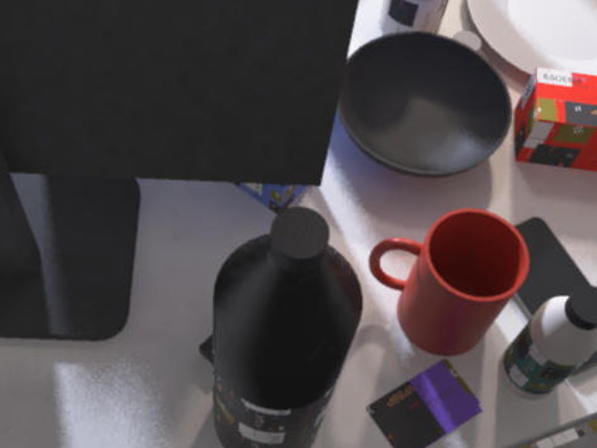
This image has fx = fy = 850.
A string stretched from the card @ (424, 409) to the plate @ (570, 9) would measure 49.4 cm.
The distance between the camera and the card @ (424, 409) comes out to 71.4 cm.
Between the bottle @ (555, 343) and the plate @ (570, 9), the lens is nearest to the bottle.
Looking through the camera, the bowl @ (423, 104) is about 87.0 cm away.
